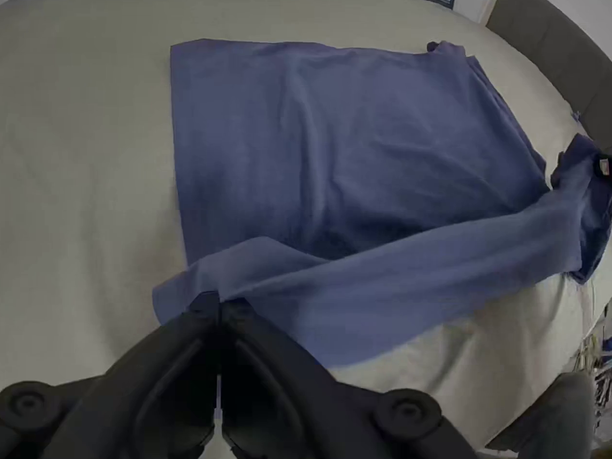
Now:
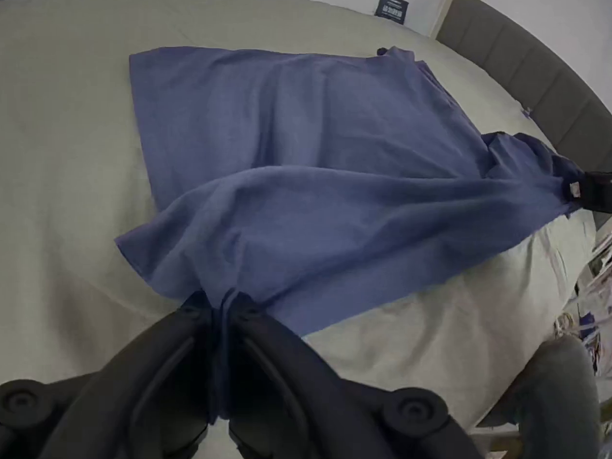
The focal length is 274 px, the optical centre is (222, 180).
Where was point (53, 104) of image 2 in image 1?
[93, 105]
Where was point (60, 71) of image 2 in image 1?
[99, 68]
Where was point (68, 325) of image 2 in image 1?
[108, 329]
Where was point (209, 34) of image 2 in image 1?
[251, 24]
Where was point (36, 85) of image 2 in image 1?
[75, 83]
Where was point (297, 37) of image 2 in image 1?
[342, 26]
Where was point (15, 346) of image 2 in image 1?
[57, 344]
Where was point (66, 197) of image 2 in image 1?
[107, 203]
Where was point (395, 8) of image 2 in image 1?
out of view
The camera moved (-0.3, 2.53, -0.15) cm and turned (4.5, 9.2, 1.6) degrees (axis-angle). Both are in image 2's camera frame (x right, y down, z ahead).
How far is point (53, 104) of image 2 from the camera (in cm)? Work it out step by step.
Match in image 1: (93, 105)
Lens distortion: too large to triangulate
Depth by eye ≈ 26.4 cm
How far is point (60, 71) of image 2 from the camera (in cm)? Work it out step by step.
Match in image 1: (99, 68)
Lens distortion: too large to triangulate
Depth by eye ≈ 31.0 cm
